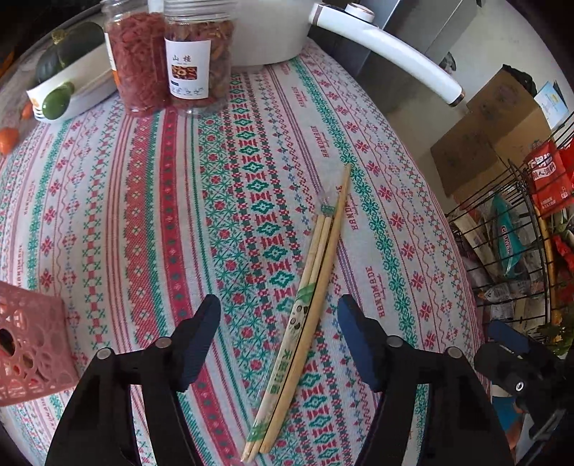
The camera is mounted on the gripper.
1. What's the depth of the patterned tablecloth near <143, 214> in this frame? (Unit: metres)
0.137 metres
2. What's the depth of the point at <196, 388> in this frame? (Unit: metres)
0.109 metres
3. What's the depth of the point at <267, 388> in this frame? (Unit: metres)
0.117 metres
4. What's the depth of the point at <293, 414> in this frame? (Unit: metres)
0.114 metres
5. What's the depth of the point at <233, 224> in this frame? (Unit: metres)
0.151 metres
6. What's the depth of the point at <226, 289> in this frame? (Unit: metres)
0.135 metres
